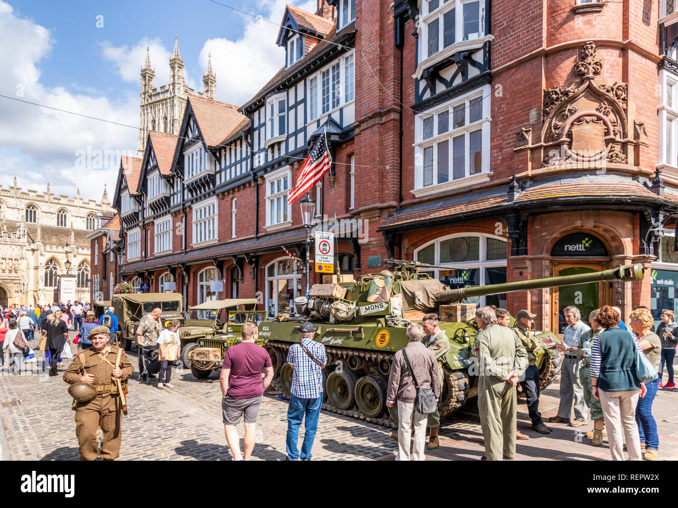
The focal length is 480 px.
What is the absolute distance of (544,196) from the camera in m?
10.2

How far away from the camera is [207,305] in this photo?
15.7m

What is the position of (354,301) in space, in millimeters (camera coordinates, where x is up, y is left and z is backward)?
(-917, -310, -9343)

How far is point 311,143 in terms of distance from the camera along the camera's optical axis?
59.1ft

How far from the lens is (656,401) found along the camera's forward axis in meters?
8.80

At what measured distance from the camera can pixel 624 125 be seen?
10537 millimetres

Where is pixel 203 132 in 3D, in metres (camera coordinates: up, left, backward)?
(6.87, 7.66, -27.11)

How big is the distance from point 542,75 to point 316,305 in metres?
7.35

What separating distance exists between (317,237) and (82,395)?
8.95 m

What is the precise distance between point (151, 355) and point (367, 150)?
357 inches

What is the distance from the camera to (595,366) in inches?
212

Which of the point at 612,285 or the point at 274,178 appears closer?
the point at 612,285

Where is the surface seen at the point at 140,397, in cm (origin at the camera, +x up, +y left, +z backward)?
(-298, 412, -993)

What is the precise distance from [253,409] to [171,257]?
1088 inches

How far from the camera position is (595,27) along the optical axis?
10.6 meters

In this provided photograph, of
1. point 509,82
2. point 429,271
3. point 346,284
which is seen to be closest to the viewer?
point 346,284

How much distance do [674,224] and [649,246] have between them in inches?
75.7

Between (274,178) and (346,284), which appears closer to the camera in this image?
(346,284)

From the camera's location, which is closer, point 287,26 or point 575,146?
point 575,146

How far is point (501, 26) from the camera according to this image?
1202cm

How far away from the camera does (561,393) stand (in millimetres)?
7705

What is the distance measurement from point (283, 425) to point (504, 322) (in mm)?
3826
